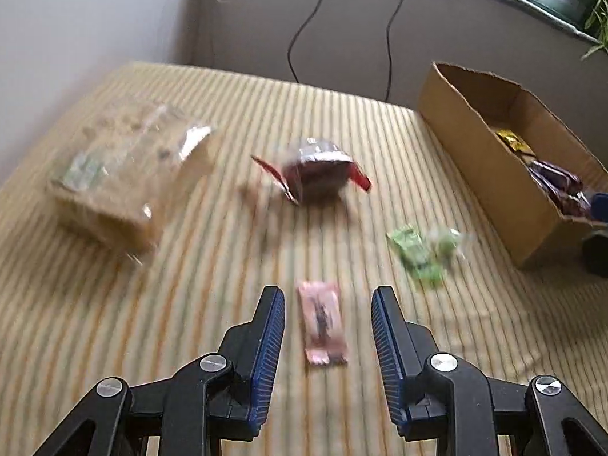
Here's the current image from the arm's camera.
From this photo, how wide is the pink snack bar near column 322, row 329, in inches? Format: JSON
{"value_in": 0.8}
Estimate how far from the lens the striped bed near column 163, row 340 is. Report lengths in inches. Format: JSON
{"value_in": 6.0}
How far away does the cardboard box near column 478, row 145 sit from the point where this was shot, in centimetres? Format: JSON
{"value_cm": 29.8}
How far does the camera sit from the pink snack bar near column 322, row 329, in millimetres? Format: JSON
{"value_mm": 177}
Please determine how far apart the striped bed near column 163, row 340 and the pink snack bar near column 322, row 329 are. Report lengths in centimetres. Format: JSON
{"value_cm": 8.3}
